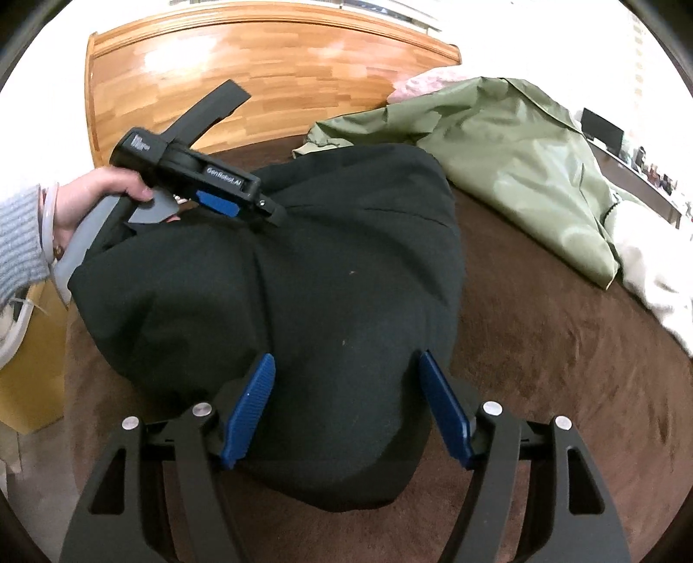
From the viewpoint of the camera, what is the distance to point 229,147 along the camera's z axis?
1.892ft

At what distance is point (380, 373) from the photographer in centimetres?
10.9

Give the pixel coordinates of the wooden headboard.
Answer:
(260, 65)

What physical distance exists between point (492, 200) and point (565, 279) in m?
0.192

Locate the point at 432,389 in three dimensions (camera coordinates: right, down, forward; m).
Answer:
(0.034, 0.040, 0.096)

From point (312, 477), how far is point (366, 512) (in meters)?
0.072

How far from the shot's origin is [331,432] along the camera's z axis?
0.090m

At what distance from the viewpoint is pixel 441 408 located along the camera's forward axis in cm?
8.4

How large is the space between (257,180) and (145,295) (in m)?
0.109

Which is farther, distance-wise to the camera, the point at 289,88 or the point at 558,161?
the point at 289,88

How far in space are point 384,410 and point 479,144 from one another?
0.584 metres

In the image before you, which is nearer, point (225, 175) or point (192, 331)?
point (192, 331)

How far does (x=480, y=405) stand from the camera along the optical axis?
0.071 metres

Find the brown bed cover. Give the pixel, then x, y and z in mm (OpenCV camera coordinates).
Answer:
[563, 347], at (230, 62, 206)

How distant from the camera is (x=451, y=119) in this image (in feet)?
1.712

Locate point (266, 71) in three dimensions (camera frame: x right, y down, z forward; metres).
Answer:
(-0.212, -0.579, 0.510)

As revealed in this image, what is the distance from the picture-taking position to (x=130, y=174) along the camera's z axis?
131 mm

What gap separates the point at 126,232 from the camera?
0.155 metres

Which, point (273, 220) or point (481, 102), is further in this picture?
point (481, 102)
